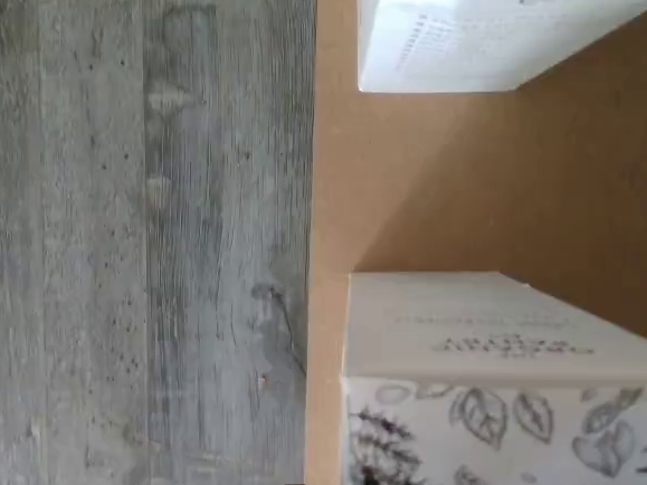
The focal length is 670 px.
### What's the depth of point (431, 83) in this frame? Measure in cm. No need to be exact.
26

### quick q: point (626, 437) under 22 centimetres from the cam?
Yes

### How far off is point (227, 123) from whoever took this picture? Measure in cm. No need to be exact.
36

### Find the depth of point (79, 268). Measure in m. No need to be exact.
0.37

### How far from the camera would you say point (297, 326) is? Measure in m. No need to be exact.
0.37

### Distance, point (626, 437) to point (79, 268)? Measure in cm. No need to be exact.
32

